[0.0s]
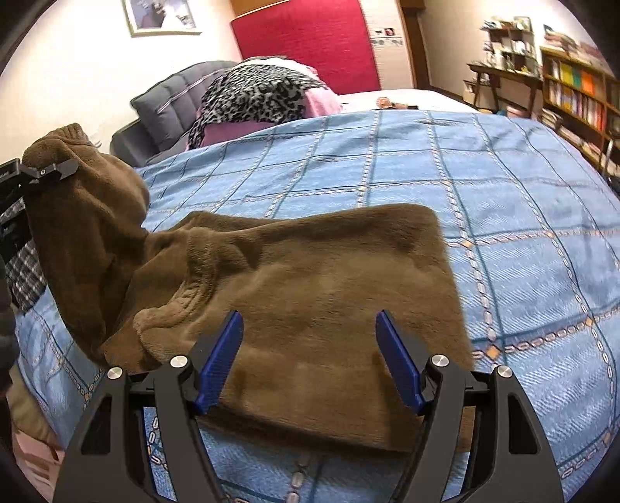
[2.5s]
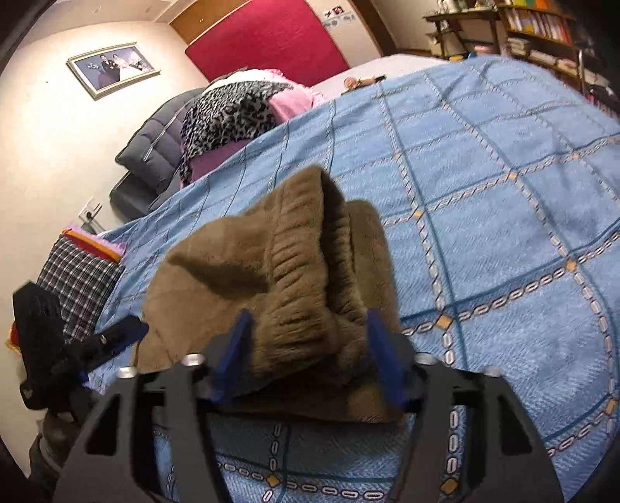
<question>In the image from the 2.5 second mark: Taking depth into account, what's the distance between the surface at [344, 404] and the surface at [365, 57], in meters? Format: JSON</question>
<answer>{"value_m": 3.902}</answer>
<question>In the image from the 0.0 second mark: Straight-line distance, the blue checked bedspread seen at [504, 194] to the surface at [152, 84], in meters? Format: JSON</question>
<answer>{"value_m": 2.045}</answer>
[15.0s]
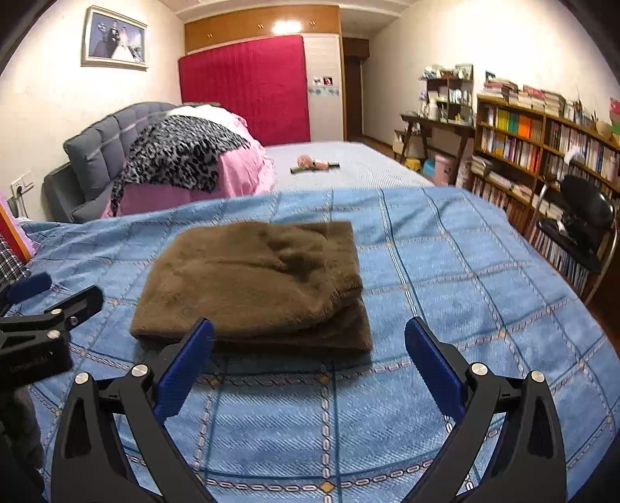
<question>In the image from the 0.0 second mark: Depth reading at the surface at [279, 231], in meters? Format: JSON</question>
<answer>{"value_m": 0.212}</answer>
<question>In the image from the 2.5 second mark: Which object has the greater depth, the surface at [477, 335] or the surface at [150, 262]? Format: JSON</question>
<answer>{"value": "surface at [150, 262]"}</answer>
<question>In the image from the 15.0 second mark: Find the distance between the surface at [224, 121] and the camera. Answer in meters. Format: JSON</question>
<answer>{"value_m": 1.525}</answer>
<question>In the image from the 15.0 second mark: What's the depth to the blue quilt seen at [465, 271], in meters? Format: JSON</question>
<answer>{"value_m": 0.358}</answer>
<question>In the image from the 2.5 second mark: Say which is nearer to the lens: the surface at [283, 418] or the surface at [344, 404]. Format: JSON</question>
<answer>{"value": "surface at [344, 404]"}</answer>
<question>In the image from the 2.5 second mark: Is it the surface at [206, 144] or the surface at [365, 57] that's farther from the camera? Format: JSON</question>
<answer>{"value": "surface at [365, 57]"}</answer>
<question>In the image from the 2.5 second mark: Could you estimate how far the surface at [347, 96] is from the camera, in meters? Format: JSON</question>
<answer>{"value_m": 0.527}</answer>
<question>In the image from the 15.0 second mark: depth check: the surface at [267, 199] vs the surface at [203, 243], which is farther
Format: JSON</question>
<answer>{"value": "surface at [267, 199]"}</answer>
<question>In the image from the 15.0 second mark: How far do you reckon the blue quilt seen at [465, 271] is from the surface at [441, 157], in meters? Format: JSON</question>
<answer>{"value_m": 2.635}</answer>
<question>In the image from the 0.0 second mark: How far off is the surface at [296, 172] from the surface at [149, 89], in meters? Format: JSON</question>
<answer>{"value_m": 1.381}</answer>
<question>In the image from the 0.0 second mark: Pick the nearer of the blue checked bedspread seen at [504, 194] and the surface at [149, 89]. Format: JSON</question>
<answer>{"value": "blue checked bedspread seen at [504, 194]"}</answer>
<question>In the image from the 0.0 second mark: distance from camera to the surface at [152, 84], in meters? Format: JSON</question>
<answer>{"value_m": 1.136}</answer>
